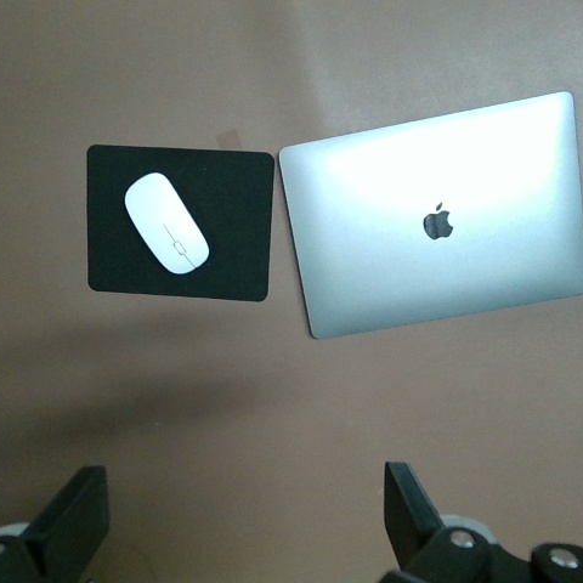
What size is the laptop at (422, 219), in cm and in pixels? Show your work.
Real span ≈ 30.1 cm
Opposite edges: (295, 243), (579, 191)
Apparent span = √((579 - 295)² + (243 - 191)²) = 289 px
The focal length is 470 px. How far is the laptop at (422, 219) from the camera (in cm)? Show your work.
Distance = focal length · real span / apparent span = 470 · 30.1 / 289 = 49.0 cm
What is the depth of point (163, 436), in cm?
56.4
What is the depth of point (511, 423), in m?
0.54
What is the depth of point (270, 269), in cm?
52.3
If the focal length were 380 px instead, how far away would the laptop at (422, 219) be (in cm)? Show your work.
Distance = focal length · real span / apparent span = 380 · 30.1 / 289 = 39.6 cm
